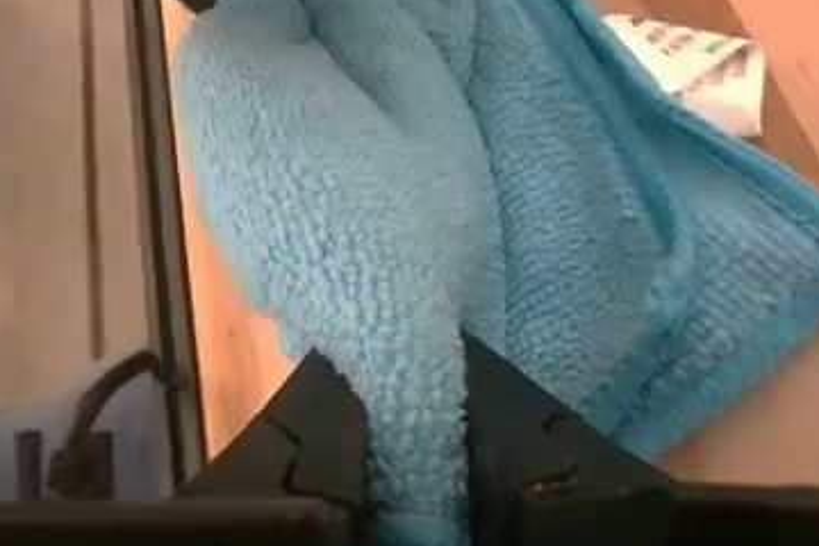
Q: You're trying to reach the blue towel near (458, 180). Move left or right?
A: right
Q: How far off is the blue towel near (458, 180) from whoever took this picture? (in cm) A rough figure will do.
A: 10
